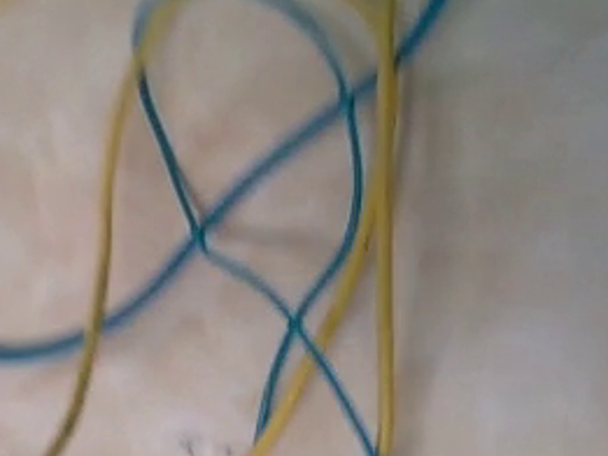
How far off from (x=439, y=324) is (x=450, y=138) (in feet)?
0.125

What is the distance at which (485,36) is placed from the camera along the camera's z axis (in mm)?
192

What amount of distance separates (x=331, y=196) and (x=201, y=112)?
39 mm

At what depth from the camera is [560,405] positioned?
0.591 ft

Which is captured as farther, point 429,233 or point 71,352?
point 71,352

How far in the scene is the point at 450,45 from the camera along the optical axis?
195 mm

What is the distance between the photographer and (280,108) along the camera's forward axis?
20.9 cm

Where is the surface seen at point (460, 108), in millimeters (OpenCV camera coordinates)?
(31, -24, 193)

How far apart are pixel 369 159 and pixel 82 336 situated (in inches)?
3.32

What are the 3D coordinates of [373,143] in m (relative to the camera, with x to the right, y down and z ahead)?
(0.014, -0.018, 0.199)

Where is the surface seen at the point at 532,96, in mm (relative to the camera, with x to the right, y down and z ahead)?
(44, -26, 187)

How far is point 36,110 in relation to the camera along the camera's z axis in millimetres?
237

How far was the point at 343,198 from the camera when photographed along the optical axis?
20.1 cm

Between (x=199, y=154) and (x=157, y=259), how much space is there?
27mm

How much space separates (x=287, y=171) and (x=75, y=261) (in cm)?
6.1

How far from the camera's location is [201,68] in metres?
0.218

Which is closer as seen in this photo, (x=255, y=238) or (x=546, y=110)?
(x=546, y=110)

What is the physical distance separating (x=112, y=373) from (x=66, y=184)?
0.050 metres

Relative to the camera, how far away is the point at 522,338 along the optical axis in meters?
0.184

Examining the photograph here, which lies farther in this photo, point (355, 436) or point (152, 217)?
point (152, 217)

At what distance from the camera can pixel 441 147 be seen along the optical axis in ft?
0.635
